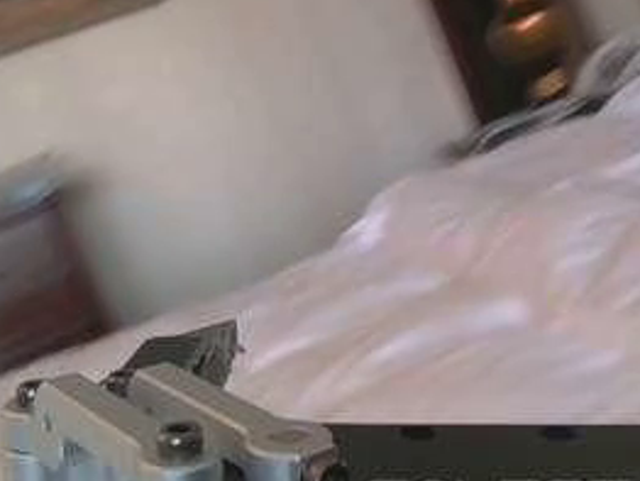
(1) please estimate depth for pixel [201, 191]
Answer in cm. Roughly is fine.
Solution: Around 369 cm.
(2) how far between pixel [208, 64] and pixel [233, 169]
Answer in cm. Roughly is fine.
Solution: Around 41 cm.
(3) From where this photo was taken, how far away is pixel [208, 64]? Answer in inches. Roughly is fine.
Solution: Around 144 in.
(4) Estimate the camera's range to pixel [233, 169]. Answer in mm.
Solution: Around 3711 mm.
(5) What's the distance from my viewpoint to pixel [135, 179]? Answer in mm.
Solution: Around 3635 mm.
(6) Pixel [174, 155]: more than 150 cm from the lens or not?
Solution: Yes.
